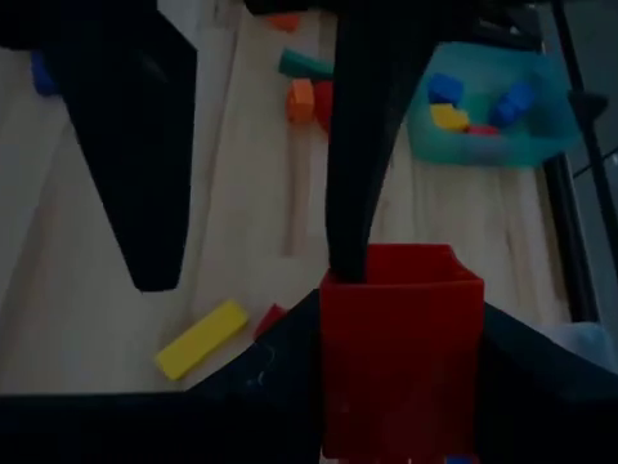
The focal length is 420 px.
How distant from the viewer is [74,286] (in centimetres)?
35.9

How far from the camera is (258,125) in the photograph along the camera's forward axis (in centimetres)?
44.6

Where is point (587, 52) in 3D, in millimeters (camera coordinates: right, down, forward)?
(1377, -891, 1914)

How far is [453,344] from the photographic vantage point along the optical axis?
7.8cm

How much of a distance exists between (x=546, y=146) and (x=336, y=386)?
44.8cm

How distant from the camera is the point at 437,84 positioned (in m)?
0.469

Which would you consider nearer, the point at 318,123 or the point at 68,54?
the point at 68,54

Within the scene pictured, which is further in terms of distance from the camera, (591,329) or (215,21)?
(215,21)

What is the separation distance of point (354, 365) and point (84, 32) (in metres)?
0.087

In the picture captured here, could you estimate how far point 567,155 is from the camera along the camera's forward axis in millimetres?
486

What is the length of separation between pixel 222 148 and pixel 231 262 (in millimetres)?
119

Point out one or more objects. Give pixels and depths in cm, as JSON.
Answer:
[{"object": "red block", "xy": [401, 338], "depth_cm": 7.9}]

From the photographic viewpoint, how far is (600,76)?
186.2 centimetres

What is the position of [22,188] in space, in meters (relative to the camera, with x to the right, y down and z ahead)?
(-0.244, -0.037, 0.383)

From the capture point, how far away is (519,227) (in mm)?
453

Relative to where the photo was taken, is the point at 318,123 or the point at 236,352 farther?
the point at 318,123

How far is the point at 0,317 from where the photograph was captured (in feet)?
1.125
